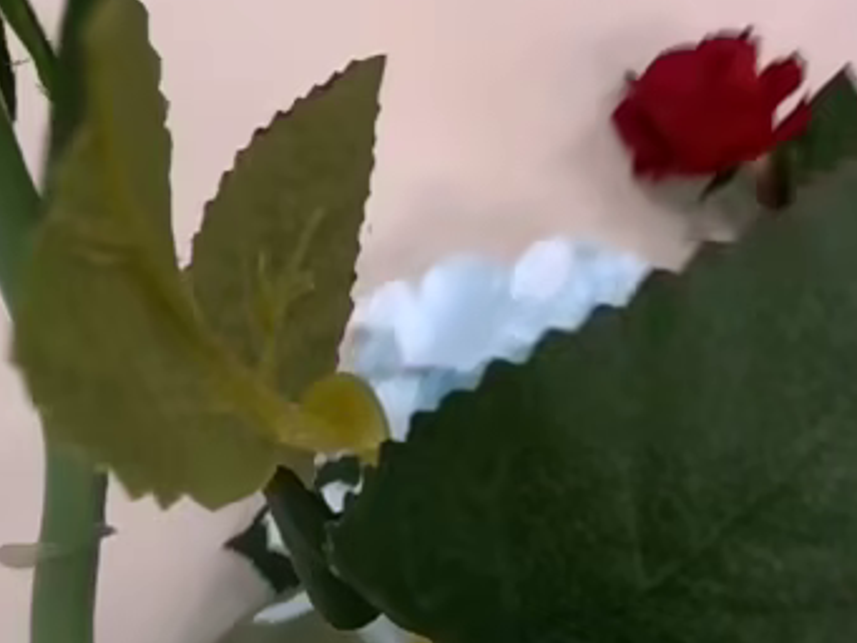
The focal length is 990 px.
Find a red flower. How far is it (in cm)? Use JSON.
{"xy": [717, 106], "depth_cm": 45.6}
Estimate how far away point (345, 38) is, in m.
0.455
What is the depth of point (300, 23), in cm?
44.9
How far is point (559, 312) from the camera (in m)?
0.342
